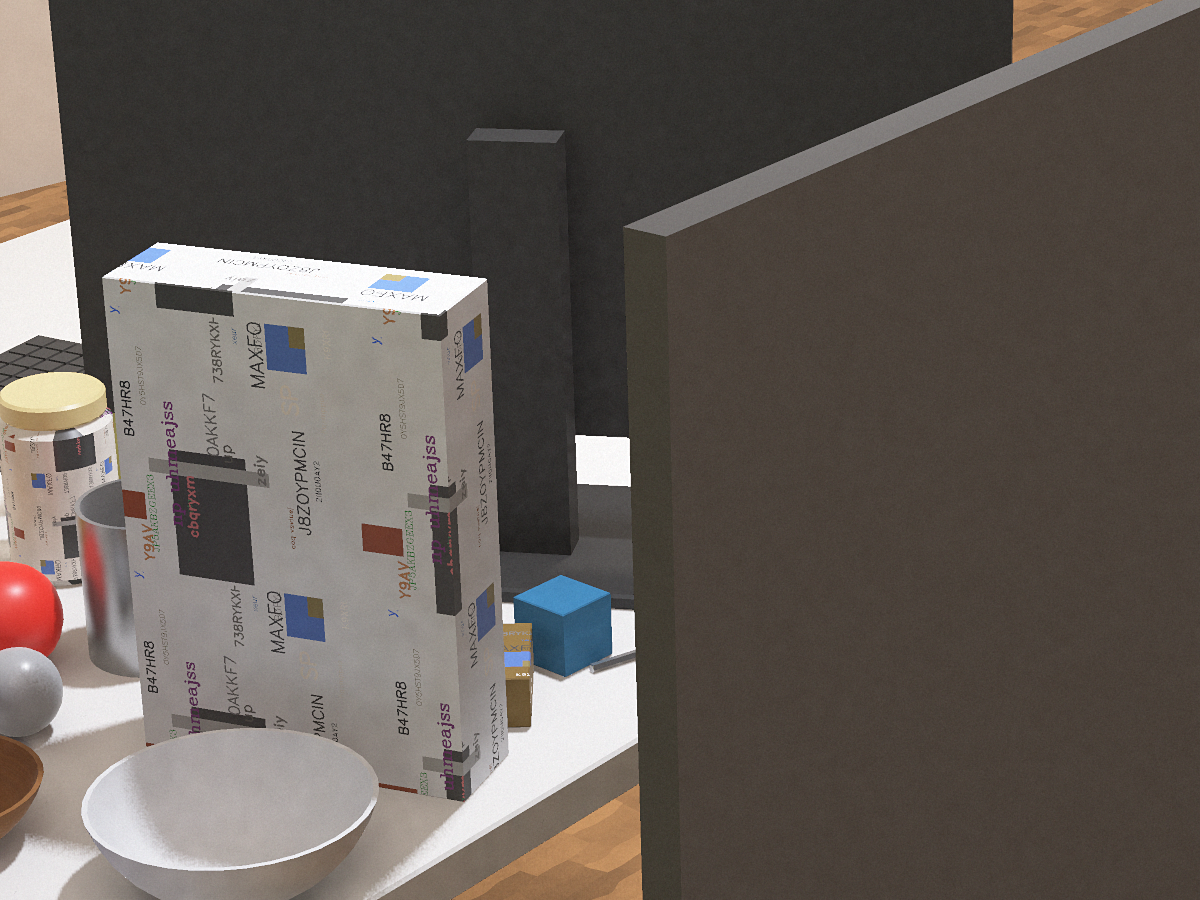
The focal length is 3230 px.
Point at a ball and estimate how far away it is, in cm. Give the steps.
Location: (27, 691)
Endpoints: (31, 649), (31, 734)
Apparent size = 734 - 649 = 85 px
Actual size ≈ 4.8 cm
Depth = focal length × actual size / apparent size = 3230 × 4.8 / 85 = 182.4 cm
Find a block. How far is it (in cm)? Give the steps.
Location: (566, 624)
Endpoints: (549, 580), (589, 664)
Apparent size = √((589 - 549)² + (664 - 580)²) = 93 px
Actual size ≈ 5.6 cm
Depth = focal length × actual size / apparent size = 3230 × 5.6 / 93 = 194.5 cm
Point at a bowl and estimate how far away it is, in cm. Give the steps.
Location: (231, 813)
Endpoints: (81, 814), (371, 814)
Apparent size = 371 - 81 = 290 px
Actual size ≈ 15.0 cm
Depth = focal length × actual size / apparent size = 3230 × 15.0 / 290 = 167.1 cm
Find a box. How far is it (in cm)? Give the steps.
Location: (313, 506)
Endpoints: (293, 258), (315, 734)
Apparent size = √((315 - 293)² + (734 - 258)²) = 477 px
Actual size ≈ 26.4 cm
Depth = focal length × actual size / apparent size = 3230 × 26.4 / 477 = 178.8 cm
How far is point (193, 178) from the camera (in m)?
2.013
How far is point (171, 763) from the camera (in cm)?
172.9
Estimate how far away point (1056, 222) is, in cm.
139.0
